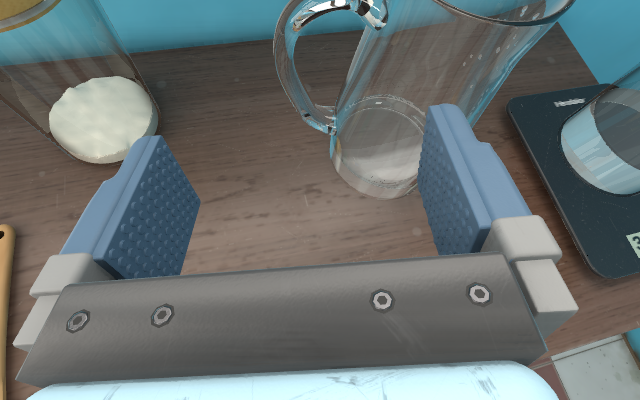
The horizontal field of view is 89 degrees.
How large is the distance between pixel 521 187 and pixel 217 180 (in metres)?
0.33

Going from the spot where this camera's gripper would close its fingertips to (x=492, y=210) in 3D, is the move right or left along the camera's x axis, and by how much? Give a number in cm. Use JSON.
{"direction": "right", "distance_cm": 5.0}

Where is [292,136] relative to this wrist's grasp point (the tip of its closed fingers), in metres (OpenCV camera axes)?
(-0.022, -0.054, 0.232)

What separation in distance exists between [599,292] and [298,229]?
309 millimetres

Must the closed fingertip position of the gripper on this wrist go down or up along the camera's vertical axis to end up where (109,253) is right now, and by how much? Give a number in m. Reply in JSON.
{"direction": "down", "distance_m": 0.030}

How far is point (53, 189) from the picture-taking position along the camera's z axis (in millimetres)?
314

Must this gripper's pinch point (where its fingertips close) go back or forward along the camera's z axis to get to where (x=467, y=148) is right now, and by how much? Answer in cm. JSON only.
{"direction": "back", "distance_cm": 3.5}

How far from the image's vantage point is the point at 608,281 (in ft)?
1.10

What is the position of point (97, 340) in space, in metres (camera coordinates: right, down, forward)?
(-0.043, 0.027, 0.063)

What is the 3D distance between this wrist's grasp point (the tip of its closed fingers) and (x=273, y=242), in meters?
0.20

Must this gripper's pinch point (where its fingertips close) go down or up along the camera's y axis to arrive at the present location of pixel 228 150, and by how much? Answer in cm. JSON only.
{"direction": "up", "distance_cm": 3.6}

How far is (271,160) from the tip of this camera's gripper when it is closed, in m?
0.23

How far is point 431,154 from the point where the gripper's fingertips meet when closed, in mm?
50

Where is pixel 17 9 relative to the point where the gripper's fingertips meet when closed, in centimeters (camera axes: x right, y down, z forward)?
(-15.9, -8.9, 5.1)

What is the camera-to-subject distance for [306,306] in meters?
0.06

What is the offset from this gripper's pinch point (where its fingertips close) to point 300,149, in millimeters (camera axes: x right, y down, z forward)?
(-13, -39, 227)

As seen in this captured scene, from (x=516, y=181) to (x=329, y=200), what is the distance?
0.703ft

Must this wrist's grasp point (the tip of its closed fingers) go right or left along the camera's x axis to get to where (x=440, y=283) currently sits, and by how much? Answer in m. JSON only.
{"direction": "right", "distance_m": 0.031}

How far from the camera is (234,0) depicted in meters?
0.36

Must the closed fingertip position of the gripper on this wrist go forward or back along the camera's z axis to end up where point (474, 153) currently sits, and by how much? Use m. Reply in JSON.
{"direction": "back", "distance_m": 0.037}
